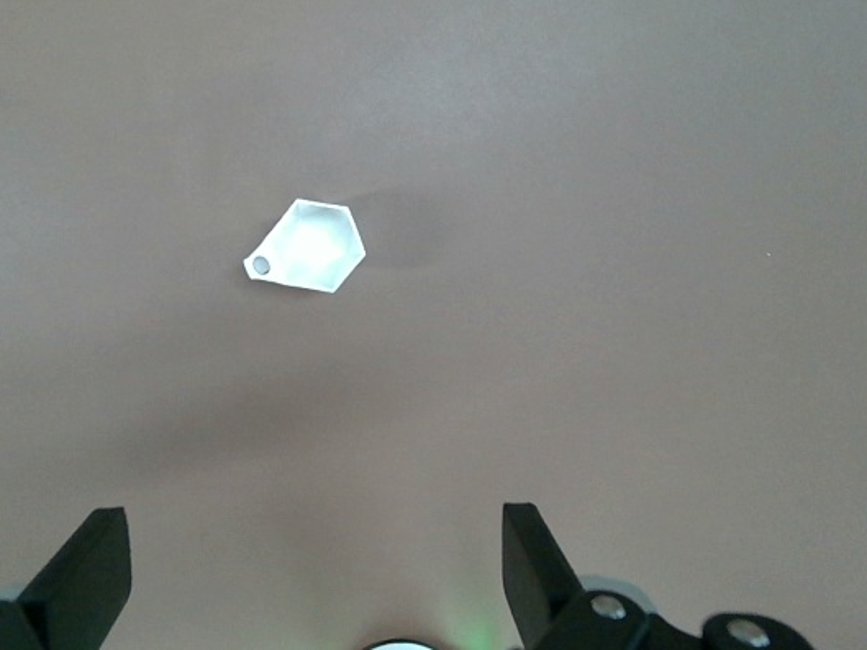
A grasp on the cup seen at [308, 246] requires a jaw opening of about 10.4cm.
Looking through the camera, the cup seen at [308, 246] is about 64.6cm away.
